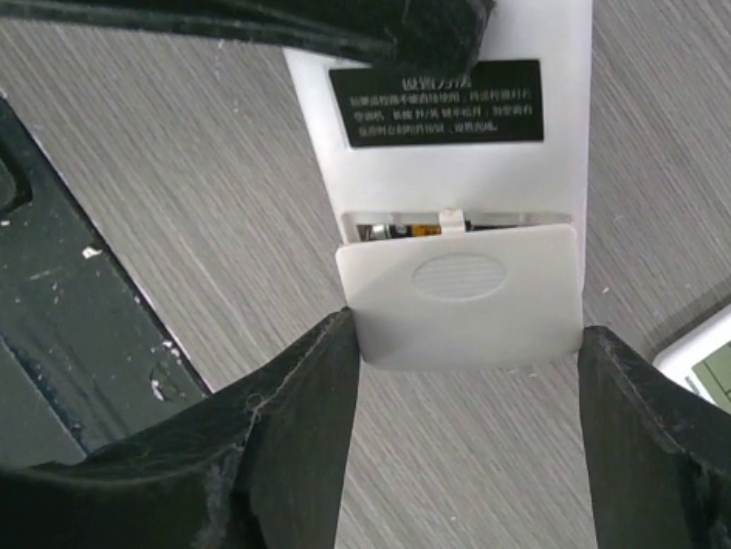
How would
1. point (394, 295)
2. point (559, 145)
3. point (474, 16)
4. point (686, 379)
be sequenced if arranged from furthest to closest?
point (686, 379) > point (394, 295) > point (559, 145) > point (474, 16)

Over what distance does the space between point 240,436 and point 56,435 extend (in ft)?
0.910

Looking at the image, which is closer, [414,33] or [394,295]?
[414,33]

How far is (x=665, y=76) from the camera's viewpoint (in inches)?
10.60

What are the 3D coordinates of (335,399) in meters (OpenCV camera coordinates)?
(-0.005, 0.023, 0.127)

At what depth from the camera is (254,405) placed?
0.096m

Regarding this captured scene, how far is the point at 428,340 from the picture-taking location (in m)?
0.150

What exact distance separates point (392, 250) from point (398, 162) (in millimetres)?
20

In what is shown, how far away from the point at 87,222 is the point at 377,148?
0.230 m

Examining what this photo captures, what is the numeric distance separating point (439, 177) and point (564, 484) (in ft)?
0.710

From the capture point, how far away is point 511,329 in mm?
145

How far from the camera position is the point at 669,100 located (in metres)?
0.270

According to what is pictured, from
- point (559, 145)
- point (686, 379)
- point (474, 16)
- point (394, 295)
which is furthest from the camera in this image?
point (686, 379)

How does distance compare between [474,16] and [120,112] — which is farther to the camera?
[120,112]

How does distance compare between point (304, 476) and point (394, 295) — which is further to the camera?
point (394, 295)

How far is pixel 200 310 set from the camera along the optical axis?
315 mm

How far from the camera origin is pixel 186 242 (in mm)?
312

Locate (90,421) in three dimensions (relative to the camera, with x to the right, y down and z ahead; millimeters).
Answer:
(-121, 66, 328)

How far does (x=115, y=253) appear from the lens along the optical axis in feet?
1.046

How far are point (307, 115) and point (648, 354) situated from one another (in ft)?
0.718

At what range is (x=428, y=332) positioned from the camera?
149 mm

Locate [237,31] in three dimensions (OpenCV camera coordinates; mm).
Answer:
(-18, -35, 101)

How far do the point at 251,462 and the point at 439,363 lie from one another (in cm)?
7.8
